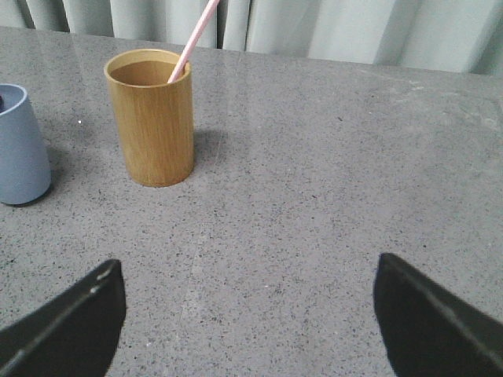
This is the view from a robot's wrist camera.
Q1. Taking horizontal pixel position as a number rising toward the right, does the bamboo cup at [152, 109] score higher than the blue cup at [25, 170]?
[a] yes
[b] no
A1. [a] yes

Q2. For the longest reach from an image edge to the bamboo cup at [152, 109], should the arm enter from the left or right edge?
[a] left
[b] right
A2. [b] right

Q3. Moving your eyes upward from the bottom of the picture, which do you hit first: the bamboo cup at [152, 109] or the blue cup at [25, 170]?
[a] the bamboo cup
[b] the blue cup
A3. [b] the blue cup

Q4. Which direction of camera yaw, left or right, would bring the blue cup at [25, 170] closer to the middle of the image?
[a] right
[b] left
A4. [b] left

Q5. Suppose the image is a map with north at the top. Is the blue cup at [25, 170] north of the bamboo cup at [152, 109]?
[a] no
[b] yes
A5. [a] no

